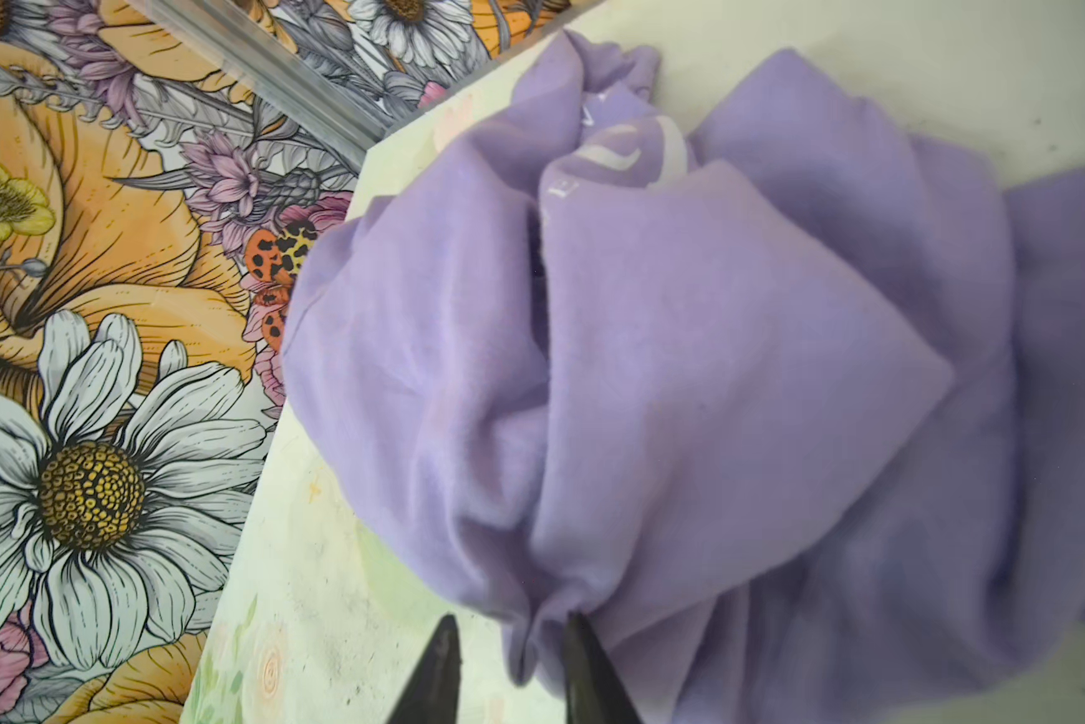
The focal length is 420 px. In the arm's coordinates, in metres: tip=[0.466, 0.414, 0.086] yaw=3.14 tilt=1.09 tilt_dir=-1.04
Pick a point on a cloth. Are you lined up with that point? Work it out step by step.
Cloth: at (670, 362)
Going straight down, the gripper lands at: (513, 636)
Error right in the image: about 0.046 m
Error up in the image: about 0.047 m
Image right, in the arm's axes = (cos(yaw), sin(yaw)) = (cos(3.14), sin(3.14)) = (-1.000, 0.002)
Image up, in the arm's axes = (-sin(yaw), cos(yaw)) = (-0.002, -1.000)
Move = error right * image right + error up * image up = 0.046 * (-1.000, 0.002) + 0.047 * (-0.002, -1.000) = (-0.046, -0.047) m
Goal = tip + move = (0.466, 0.414) + (-0.046, -0.047) = (0.420, 0.367) m
Distance to move = sqrt((-0.046)^2 + (-0.047)^2) = 0.066 m
Lined up (within 0.02 m)? 0.066 >= 0.02, so no
